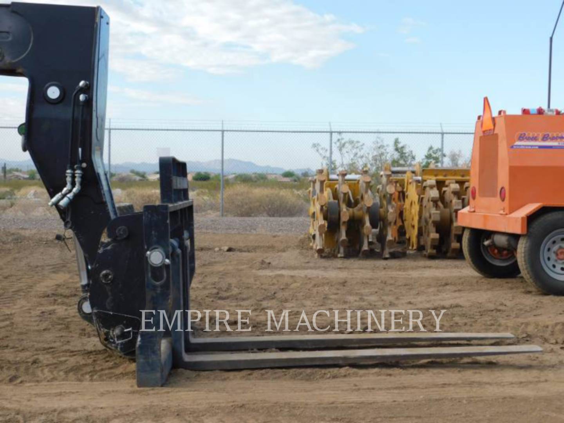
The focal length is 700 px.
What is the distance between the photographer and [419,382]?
16.3 feet

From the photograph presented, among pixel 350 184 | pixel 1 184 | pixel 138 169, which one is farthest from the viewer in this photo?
pixel 1 184

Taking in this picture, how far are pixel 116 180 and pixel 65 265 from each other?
1937cm

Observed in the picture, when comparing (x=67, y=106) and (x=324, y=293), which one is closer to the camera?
(x=67, y=106)

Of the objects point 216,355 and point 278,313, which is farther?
point 278,313

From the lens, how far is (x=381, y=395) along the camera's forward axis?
4.66 m

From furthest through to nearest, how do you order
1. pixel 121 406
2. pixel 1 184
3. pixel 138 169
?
pixel 1 184 > pixel 138 169 > pixel 121 406

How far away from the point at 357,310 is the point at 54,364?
3.47 metres

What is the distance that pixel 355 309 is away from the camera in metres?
7.75

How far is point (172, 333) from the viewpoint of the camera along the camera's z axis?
17.0 feet

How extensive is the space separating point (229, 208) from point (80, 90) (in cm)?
1455

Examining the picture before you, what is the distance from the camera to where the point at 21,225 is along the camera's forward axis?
16203 millimetres

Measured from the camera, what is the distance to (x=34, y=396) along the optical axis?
459 cm

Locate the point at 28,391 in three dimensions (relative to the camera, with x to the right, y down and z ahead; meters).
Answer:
(-1.72, 1.21, 4.71)

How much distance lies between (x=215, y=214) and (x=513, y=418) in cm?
1571

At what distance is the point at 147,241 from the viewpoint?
478cm

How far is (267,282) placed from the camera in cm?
962

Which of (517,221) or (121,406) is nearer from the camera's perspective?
(121,406)

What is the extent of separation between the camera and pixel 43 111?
16.7ft

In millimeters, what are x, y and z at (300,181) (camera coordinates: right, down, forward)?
(678, -1130, 25953)

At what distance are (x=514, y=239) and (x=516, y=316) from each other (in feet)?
5.93

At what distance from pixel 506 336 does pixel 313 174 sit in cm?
1466

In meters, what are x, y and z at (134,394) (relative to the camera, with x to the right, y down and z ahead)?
(-0.97, 1.21, 4.60)
